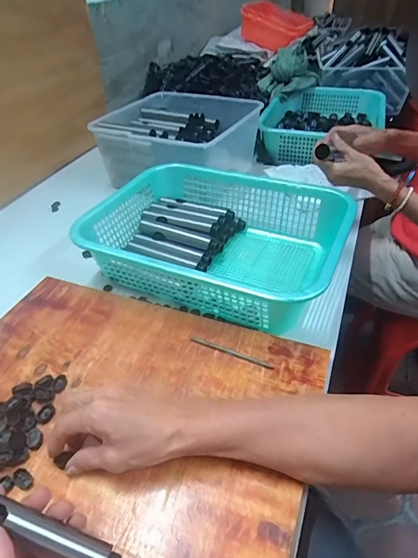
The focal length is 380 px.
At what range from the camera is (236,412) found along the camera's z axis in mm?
379

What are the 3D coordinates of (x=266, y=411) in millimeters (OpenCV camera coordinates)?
(57, 131, 377)

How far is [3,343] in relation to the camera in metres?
0.52

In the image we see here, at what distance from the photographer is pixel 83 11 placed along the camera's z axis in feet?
3.09

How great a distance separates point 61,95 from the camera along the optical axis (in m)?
0.92

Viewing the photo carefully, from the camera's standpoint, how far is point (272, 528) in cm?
34.1

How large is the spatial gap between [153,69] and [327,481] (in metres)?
1.28

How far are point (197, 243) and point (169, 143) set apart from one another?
22.5 centimetres

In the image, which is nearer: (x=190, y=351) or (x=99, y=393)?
(x=99, y=393)

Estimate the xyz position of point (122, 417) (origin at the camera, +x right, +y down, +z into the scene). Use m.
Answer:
(-0.080, 0.128, 0.354)

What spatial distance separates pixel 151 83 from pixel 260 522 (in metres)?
1.18

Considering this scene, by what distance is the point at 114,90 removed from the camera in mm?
1163

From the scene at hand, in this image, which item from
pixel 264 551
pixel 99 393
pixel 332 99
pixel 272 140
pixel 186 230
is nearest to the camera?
pixel 264 551

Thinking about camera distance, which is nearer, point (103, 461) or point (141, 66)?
point (103, 461)

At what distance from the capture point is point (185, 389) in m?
0.46

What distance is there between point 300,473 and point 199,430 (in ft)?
0.33

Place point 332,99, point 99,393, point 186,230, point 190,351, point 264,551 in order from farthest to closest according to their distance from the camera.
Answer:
point 332,99, point 186,230, point 190,351, point 99,393, point 264,551

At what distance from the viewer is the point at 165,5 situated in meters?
1.27

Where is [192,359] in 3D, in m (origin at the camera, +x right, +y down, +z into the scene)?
(-0.021, 0.103, 0.489)

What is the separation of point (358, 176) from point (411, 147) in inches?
10.61

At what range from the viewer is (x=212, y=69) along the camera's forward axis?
45.68 inches

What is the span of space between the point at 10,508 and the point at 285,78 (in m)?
1.16

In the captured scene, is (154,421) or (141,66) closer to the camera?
(154,421)
